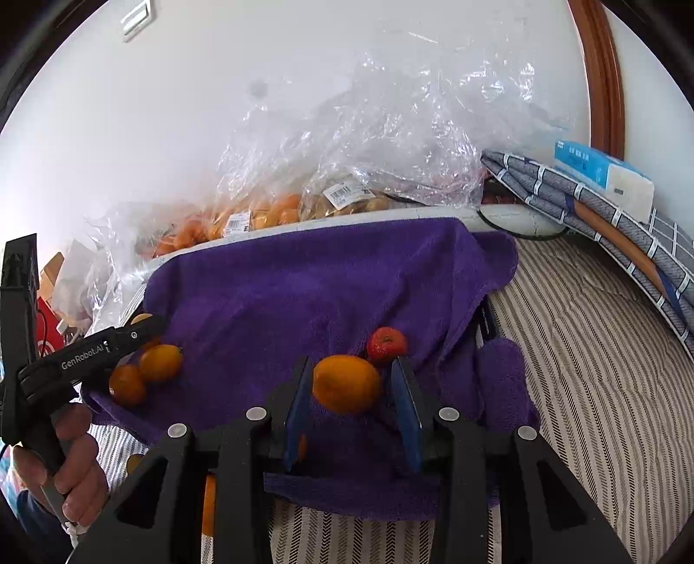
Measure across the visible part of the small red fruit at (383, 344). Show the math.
Actual size: about 2.4 cm
Edge pixels: (367, 353), (403, 335)
Size in the image = sqrt((403 - 367)^2 + (353 - 335)^2) = 40 px
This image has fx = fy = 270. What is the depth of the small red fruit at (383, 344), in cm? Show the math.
Depth = focal length * actual size / size in the image = 270 * 2.4 / 40 = 16.2 cm
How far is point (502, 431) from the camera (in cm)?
9.2
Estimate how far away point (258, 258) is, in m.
0.259
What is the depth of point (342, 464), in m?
0.116
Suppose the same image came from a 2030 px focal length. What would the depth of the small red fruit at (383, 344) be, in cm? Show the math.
Depth = focal length * actual size / size in the image = 2030 * 2.4 / 40 = 121.8 cm
